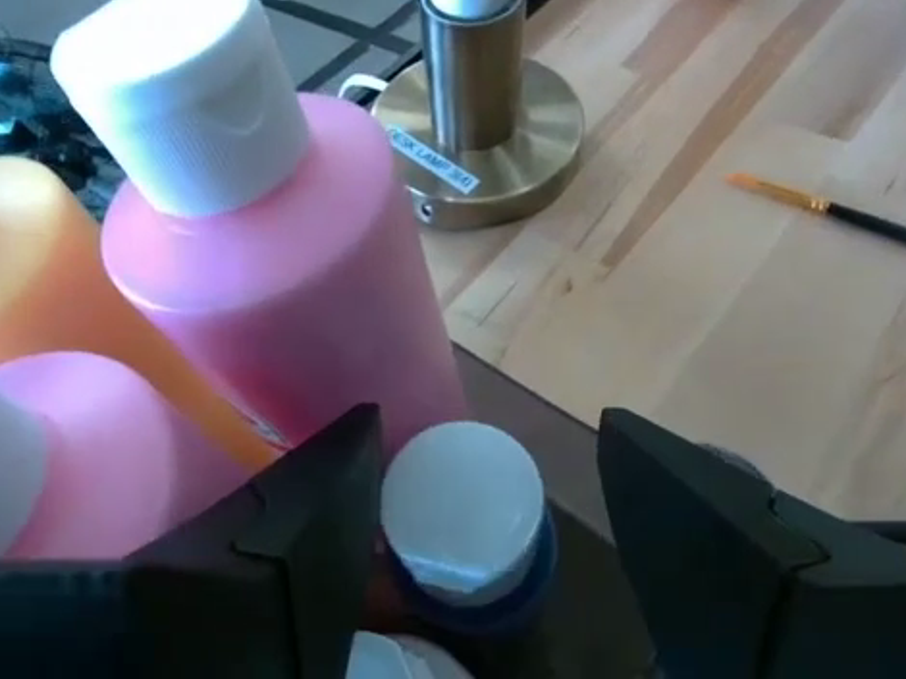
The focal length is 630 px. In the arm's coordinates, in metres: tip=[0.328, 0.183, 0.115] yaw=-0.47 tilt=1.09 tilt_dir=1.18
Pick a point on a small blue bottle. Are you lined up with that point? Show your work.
Small blue bottle: pixel (465, 516)
Going straight down, the gripper lands at: (493, 445)
Error right in the picture ≈ -0.005 m
Error up in the picture ≈ -0.015 m
Picture right, in the arm's axes = (cos(yaw), sin(yaw)) = (cos(-0.47), sin(-0.47)) = (0.892, -0.453)
Picture up, in the arm's axes = (-sin(yaw), cos(yaw)) = (0.453, 0.892)
Move = error right × picture right + error up × picture up = -0.005 × (0.892, -0.453) + (-0.015) × (0.453, 0.892) = (-0.011, -0.011) m
New position = tip + move = (0.328, 0.183) + (-0.011, -0.011) = (0.317, 0.172) m
Distance to move = √((-0.011)² + (-0.011)²) = 0.016 m
Lined up (within 0.02 m)? 0.016 < 0.02, so yes
